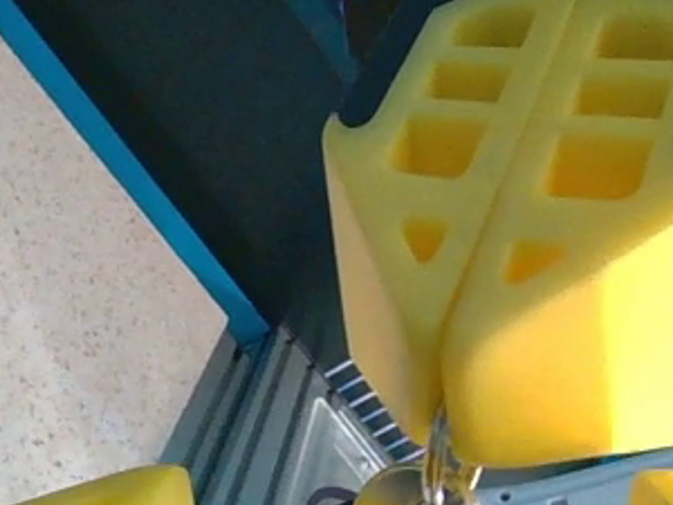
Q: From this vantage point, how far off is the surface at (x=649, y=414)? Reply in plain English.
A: The surface at (x=649, y=414) sits about 3.5 inches away.
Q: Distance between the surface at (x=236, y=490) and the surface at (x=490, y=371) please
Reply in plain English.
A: About 20.9 inches apart.
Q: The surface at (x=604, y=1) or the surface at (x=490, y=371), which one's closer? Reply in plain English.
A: The surface at (x=490, y=371) is closer to the camera.
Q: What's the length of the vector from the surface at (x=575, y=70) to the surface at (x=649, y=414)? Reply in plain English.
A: Close to 1.6 inches.
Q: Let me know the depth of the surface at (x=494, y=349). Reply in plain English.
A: Roughly 3.2 inches from the viewpoint.
